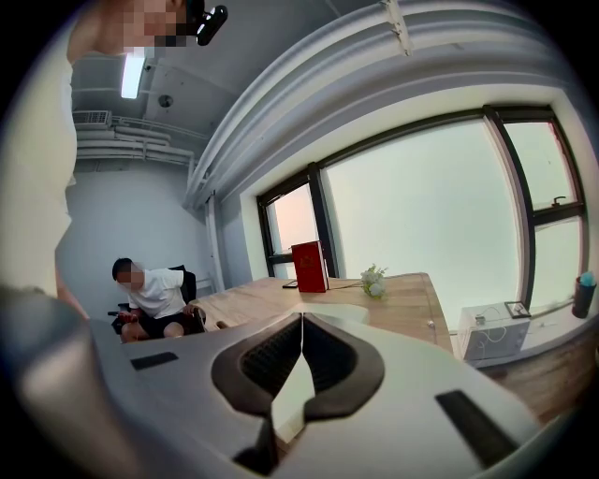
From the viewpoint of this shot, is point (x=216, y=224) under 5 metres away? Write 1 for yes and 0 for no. 1
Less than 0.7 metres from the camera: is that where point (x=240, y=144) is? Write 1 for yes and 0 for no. 0
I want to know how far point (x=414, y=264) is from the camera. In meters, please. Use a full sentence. Point (x=414, y=264) is at a depth of 0.890 metres.
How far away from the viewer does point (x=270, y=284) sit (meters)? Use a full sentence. The distance from the camera to point (x=270, y=284) is 1.060 metres.
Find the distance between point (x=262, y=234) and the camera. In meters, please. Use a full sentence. Point (x=262, y=234) has a depth from the camera of 1.772 metres.
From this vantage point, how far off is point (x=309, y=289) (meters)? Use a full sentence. Relative to the camera, point (x=309, y=289) sits at a depth of 0.737 metres.
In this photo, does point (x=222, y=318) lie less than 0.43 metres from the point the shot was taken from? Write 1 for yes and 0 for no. 0
